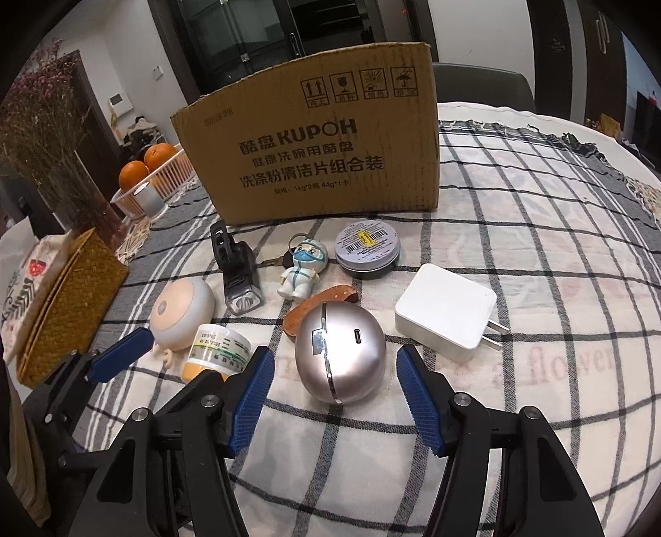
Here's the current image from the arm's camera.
[request] Measured from the camera, is the spot at pixel [222, 373] farther than the spot at pixel [242, 271]?
[reply] No.
[request] Tell me the distance from the camera to the spot at pixel [382, 302]. Tell me briefly.
[reply] 6.8 in or so.
[request] How far off is the spot at pixel [438, 440] from whoever took this picture? Tell me briefly.
[reply] Roughly 2.5 in from the viewpoint.
[request] Who is nearer to the camera, the spot at pixel [528, 223] or the spot at pixel [311, 441]? Tell me briefly.
[reply] Going with the spot at pixel [311, 441].
[request] Kindly provide the distance between the spot at pixel [382, 302] and the spot at pixel [438, 440]. Tell me briefly.
[reply] I'd say 4.5 in.
[request] What's the distance from my viewpoint to the spot at pixel [531, 319]? Tell me briefly.
[reply] Maybe 5.3 in.
[request] The spot at pixel [222, 373] to the spot at pixel [531, 319], how far? Tell me briefly.
[reply] I get 7.9 in.
